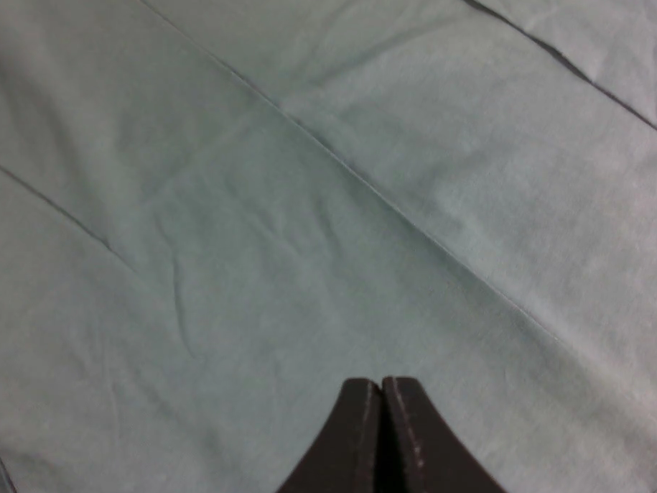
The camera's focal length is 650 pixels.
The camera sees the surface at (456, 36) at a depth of 351 mm.
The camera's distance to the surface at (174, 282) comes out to 293 mm.
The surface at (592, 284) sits 301 mm from the camera.
